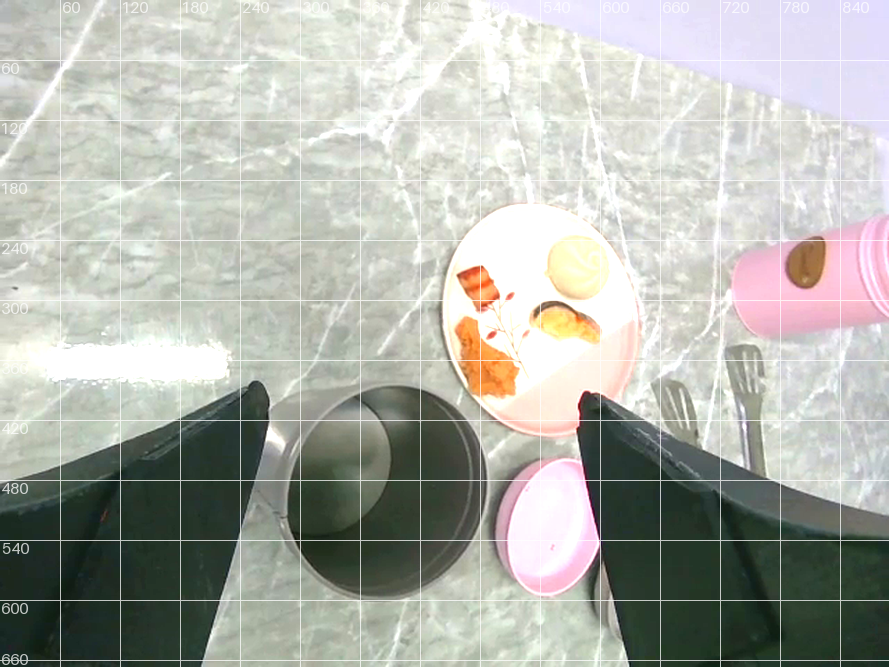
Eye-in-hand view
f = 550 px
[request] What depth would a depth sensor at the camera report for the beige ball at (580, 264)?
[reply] 48.1 centimetres.
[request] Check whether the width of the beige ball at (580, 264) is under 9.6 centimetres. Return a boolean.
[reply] True
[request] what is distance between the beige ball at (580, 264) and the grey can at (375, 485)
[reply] 25.6 centimetres.
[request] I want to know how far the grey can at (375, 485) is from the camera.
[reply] 41.1 centimetres.
